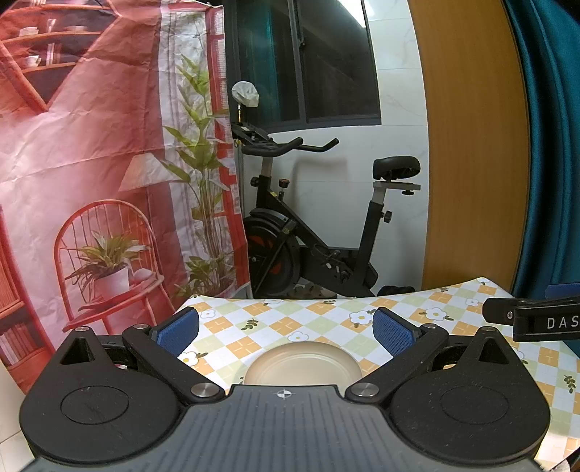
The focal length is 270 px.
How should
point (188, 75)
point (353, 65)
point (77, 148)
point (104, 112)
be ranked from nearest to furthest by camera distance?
point (77, 148)
point (104, 112)
point (188, 75)
point (353, 65)

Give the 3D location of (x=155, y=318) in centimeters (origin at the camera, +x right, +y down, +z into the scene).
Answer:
(-50.9, 28.6, 95.5)

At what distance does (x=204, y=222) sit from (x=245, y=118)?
951 millimetres

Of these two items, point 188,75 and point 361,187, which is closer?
point 188,75

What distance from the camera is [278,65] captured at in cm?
153.6

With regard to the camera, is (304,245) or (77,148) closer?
(77,148)

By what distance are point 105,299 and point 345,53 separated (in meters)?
1.660

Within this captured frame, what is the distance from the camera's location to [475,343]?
71 millimetres

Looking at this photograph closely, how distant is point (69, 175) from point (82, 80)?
0.318m

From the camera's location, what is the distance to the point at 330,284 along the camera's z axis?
1351mm

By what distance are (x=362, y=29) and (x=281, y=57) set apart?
1.946 feet

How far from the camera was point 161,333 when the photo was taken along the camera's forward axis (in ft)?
0.327

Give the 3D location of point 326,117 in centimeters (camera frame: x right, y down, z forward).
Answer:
(24.2, -75.1, 145.8)

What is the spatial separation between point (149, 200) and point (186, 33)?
759 millimetres

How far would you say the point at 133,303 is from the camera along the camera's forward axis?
2.845 ft

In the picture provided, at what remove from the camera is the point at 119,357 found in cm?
8.1

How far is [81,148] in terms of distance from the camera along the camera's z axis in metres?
0.626

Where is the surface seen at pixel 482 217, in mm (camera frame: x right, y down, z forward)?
(547, -79, 605)

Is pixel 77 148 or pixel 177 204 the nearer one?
pixel 77 148

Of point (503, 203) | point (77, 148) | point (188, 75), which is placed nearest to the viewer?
point (503, 203)

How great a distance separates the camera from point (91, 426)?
0.122ft

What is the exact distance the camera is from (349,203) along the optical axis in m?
1.426

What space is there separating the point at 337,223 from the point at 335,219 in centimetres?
2.4
